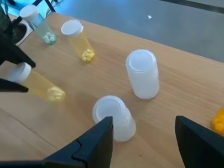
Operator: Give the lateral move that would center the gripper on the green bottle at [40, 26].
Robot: left by 6.0 inches
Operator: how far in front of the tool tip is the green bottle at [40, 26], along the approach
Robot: 7.9 inches
